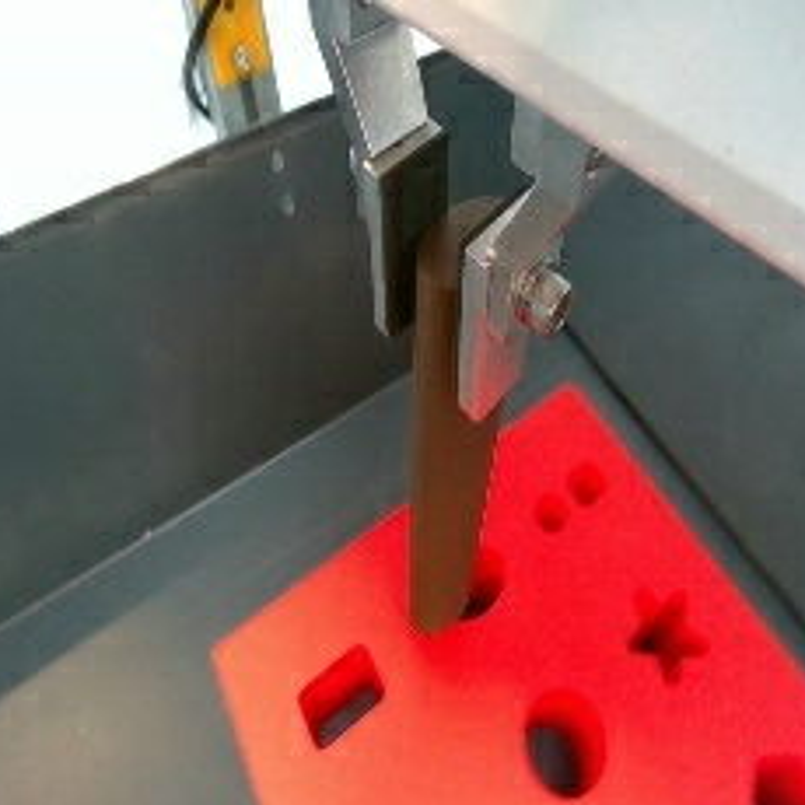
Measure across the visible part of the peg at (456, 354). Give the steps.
True span ≈ 14.4 cm
Edge pixels: (449, 625), (461, 205)
Span in pixels = √((461 - 449)² + (625 - 205)²) = 420 px
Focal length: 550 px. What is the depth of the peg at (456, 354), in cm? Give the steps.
Depth = focal length · true span / span in pixels = 550 · 14.4 / 420 = 18.9 cm
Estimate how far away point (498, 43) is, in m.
0.080
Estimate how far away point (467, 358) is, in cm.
13.7
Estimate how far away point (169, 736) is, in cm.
29.0
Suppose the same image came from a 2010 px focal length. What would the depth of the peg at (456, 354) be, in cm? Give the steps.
Depth = focal length · true span / span in pixels = 2010 · 14.4 / 420 = 68.9 cm
